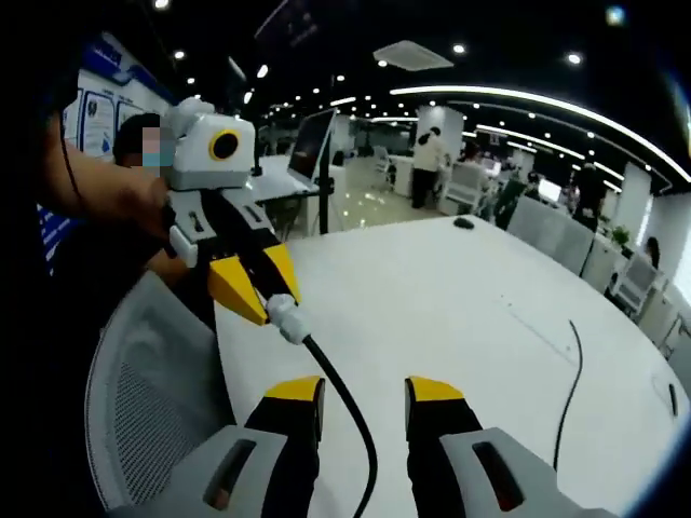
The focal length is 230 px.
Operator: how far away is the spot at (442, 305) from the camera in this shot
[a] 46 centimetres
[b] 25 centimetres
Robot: [a]
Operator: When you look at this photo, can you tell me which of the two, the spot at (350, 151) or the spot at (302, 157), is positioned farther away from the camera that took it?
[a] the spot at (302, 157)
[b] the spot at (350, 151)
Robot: [b]
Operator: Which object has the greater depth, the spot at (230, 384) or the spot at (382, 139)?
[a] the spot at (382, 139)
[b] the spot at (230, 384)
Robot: [a]
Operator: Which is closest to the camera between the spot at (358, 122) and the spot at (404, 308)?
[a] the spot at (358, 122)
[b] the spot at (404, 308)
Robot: [b]
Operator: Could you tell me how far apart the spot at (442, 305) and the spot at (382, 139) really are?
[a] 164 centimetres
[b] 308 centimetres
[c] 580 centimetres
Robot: [c]
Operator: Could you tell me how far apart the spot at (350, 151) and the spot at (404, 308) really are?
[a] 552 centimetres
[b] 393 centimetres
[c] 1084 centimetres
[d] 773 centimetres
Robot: [a]
